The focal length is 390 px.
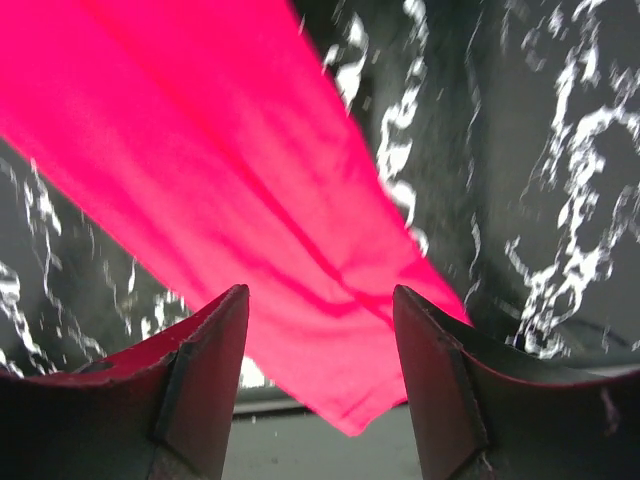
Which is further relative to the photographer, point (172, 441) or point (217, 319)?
point (217, 319)

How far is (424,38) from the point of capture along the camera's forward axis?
24.7cm

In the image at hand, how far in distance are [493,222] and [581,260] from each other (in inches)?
3.36

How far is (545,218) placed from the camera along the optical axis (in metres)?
0.30

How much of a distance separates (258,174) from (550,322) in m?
0.28

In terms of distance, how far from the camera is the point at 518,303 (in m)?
0.33

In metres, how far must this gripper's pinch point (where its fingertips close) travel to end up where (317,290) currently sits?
0.17

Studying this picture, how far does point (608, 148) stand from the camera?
0.28 meters

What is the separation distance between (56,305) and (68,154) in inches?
5.38

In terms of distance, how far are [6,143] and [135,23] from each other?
0.427 ft

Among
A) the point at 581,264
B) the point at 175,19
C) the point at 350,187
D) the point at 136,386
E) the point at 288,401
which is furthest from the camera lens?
the point at 288,401

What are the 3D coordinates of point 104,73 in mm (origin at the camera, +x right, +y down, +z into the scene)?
(-140, -109, 246)

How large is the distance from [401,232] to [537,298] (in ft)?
0.45

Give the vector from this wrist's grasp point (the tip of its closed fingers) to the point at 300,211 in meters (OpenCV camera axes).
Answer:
(-0.016, -0.044, 0.141)

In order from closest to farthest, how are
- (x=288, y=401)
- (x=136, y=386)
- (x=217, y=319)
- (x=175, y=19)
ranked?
(x=136, y=386) → (x=217, y=319) → (x=175, y=19) → (x=288, y=401)

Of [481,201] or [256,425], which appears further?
[256,425]

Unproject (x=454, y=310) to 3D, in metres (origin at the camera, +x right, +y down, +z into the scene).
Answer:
(0.110, 0.056, 0.329)

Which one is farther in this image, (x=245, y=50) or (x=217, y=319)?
(x=245, y=50)

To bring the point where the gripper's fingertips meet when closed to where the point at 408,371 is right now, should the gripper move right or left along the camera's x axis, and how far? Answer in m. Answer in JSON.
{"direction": "right", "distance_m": 0.029}

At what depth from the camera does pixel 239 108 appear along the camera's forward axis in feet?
0.85

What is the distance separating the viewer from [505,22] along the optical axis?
0.798 feet

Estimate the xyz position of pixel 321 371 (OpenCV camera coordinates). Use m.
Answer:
(-0.002, 0.115, 0.353)

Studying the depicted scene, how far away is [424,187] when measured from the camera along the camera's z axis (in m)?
0.29

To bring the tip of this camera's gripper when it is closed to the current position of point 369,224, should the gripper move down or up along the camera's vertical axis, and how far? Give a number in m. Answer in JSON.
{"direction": "up", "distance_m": 0.034}

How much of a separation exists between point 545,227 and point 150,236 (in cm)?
30.5

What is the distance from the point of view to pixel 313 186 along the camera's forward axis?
282 mm

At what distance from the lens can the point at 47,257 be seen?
1.012 feet
